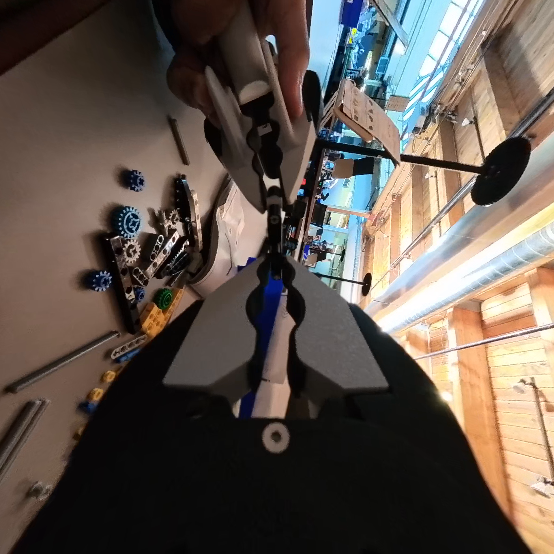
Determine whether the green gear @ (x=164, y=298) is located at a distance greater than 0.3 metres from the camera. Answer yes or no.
no
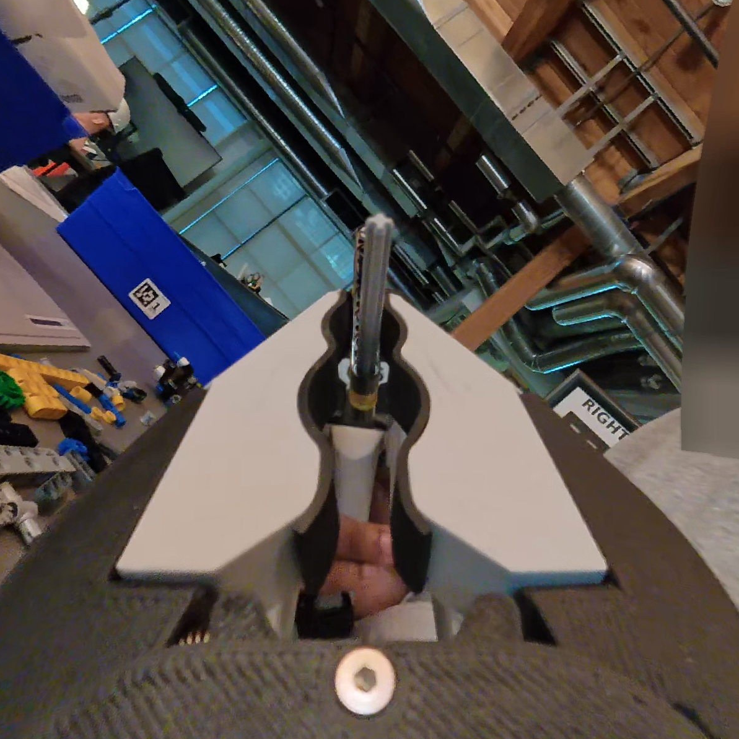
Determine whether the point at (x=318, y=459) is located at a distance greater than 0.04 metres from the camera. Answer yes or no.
yes
